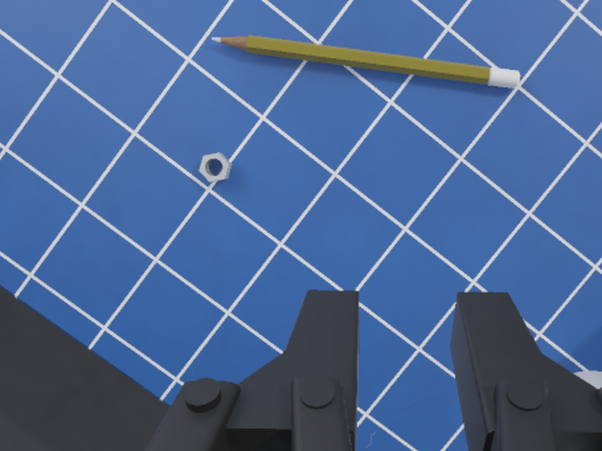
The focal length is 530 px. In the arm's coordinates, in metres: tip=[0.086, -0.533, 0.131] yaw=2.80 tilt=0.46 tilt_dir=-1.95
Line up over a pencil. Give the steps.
Pencil: pixel (373, 60)
Going straight down, the gripper lands at: (374, 224)
Error right in the picture ≈ -0.002 m
Error up in the picture ≈ 0.079 m
Picture right, in the arm's axes = (cos(yaw), sin(yaw)) = (cos(2.80), sin(2.80)) = (-0.942, 0.335)
Picture up, in the arm's axes = (-sin(yaw), cos(yaw)) = (-0.335, -0.942)
Move = error right * picture right + error up * picture up = -0.002 * (-0.942, 0.335) + 0.079 * (-0.335, -0.942) = (-0.025, -0.075) m
New position = tip + move = (0.086, -0.533) + (-0.025, -0.075) = (0.061, -0.608) m
Length of the move = sqrt((-0.025)^2 + (-0.075)^2) = 0.079 m
Already lined up (within 0.02 m)? 0.079 >= 0.02, so no
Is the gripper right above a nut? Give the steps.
Nut: pixel (207, 171)
Going straight down, the gripper lands at: (374, 224)
Error right in the picture ≈ -0.082 m
Error up in the picture ≈ 0.025 m
Picture right, in the arm's axes = (cos(yaw), sin(yaw)) = (cos(2.80), sin(2.80)) = (-0.942, 0.335)
Picture up, in the arm's axes = (-sin(yaw), cos(yaw)) = (-0.335, -0.942)
Move = error right * picture right + error up * picture up = -0.082 * (-0.942, 0.335) + 0.025 * (-0.335, -0.942) = (0.069, -0.051) m
New position = tip + move = (0.086, -0.533) + (0.069, -0.051) = (0.155, -0.584) m
Length of the move = sqrt(0.069^2 + (-0.051)^2) = 0.086 m
Lined up (within 0.02 m)? 0.086 >= 0.02, so no
